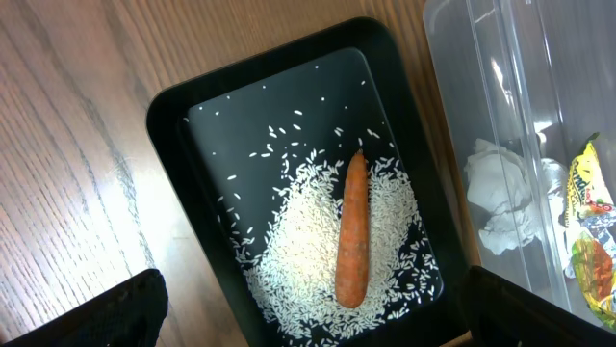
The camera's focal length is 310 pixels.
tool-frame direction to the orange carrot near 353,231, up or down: down
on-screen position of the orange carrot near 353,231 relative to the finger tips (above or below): above
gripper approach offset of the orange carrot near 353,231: 0.139 meters
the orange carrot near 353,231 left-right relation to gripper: right
